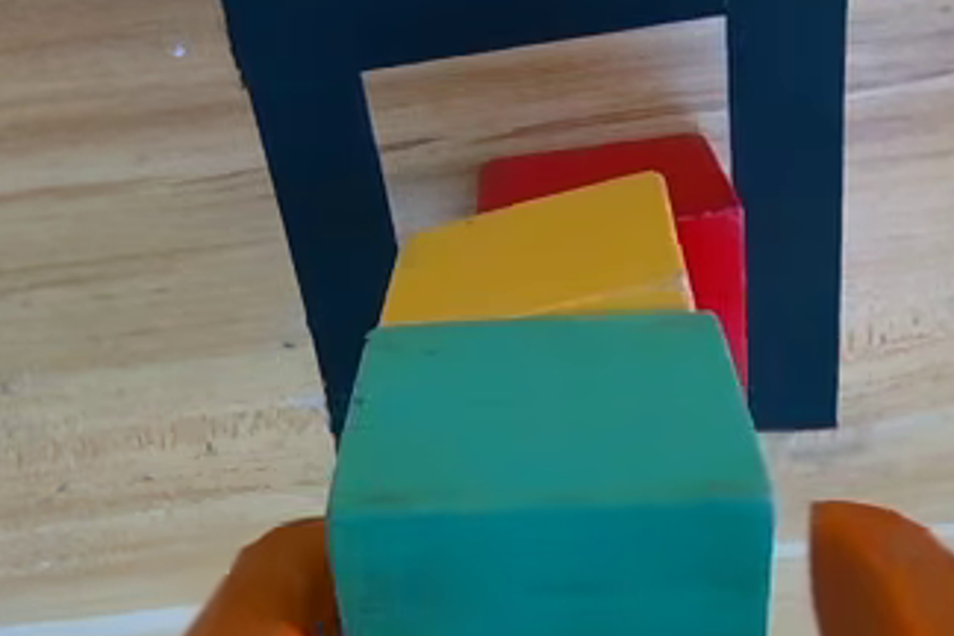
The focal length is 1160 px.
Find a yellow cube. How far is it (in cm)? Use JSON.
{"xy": [581, 251], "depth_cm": 14.4}
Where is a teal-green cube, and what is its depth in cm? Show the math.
Location: (549, 496)
Opposite edges: (337, 573), (770, 561)
Apparent size = √((770 − 337)² + (573 − 561)²) = 433 px
Real size ≈ 3.9 cm
Distance from the camera = focal length × real size ÷ apparent size = 1160 × 3.9 ÷ 433 = 10.4 cm
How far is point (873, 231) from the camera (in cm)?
21.3
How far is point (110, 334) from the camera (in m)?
0.225
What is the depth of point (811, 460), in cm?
24.0
